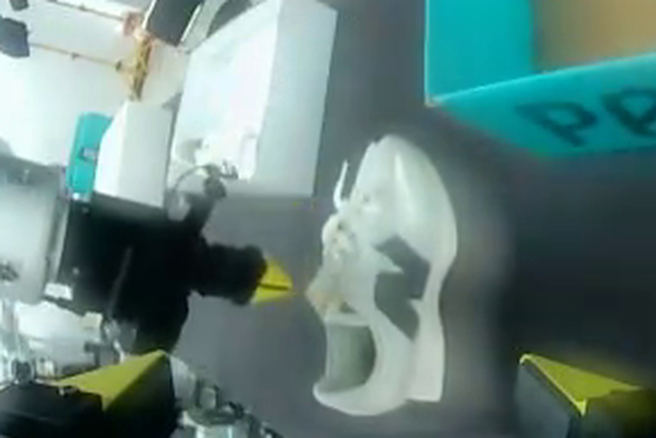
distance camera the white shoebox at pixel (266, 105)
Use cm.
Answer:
About 62.8 centimetres
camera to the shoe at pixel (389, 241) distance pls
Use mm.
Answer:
About 452 millimetres
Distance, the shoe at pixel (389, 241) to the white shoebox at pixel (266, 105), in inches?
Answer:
About 11.1 inches
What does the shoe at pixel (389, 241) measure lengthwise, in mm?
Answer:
About 279 millimetres
